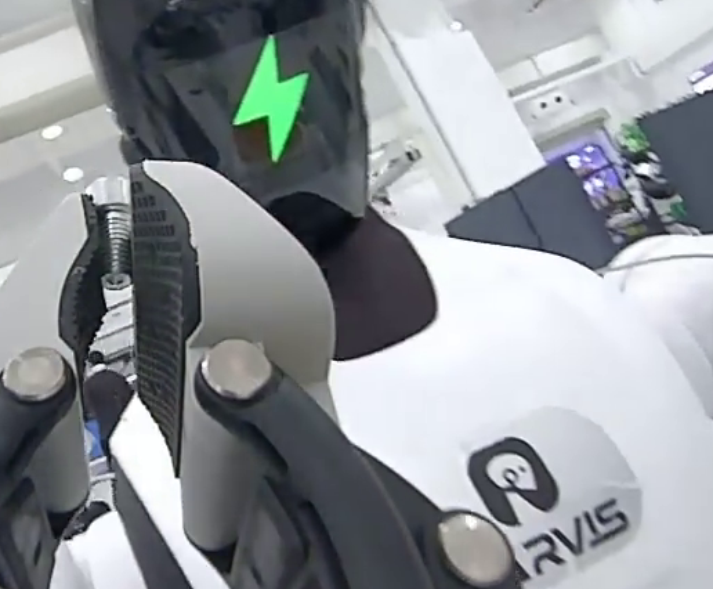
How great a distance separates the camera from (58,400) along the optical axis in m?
0.079

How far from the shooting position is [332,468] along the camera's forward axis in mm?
80

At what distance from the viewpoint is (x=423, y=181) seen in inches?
219.36

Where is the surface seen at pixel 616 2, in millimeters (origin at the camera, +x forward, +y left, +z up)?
(7308, -2645, 3015)

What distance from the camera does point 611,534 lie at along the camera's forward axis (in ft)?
0.997

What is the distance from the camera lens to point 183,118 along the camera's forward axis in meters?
0.339

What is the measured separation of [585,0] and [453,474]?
7987 millimetres

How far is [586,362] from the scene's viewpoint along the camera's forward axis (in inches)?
13.62

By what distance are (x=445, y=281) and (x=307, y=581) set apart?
12.41 inches

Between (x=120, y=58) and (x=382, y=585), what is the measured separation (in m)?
0.310

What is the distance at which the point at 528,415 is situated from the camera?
0.318m

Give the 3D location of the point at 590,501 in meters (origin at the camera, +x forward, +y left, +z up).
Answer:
(0.306, -0.089, -0.083)

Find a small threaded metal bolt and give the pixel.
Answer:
(118,241)

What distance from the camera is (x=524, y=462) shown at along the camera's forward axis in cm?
30.7

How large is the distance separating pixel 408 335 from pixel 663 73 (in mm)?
7758
